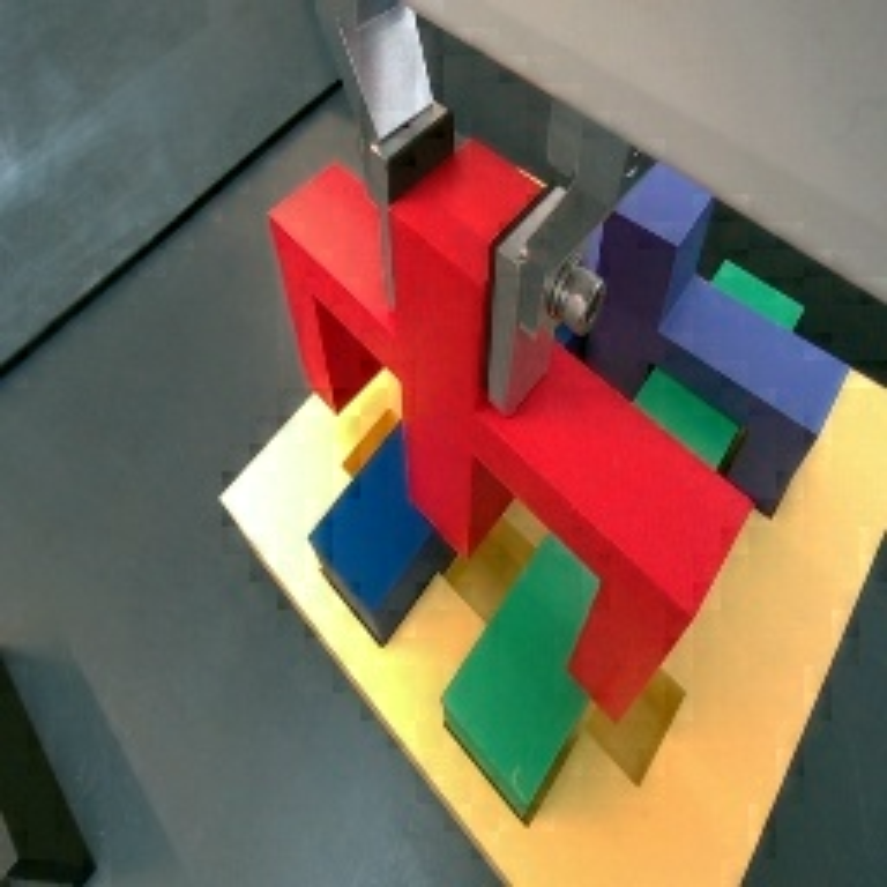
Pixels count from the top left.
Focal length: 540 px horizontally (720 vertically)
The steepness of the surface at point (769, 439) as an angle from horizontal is 89 deg.
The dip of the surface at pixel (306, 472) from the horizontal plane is 1 deg.
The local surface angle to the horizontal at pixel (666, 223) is 2 deg.
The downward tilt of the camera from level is 56 deg.
